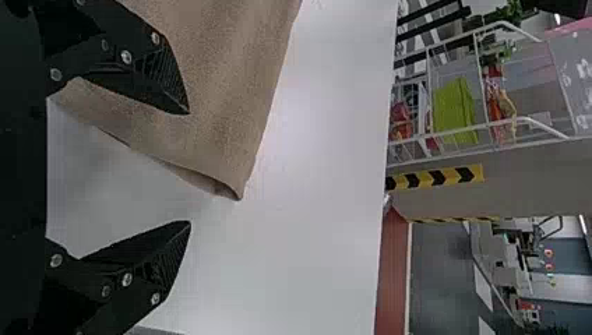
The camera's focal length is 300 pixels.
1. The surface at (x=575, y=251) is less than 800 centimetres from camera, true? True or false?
false
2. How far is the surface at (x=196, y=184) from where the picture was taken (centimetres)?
26.1
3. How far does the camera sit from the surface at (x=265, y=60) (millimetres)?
334
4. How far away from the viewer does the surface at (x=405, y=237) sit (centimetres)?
300.9
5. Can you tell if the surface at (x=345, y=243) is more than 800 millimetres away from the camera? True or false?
false
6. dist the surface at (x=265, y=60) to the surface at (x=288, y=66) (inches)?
2.8
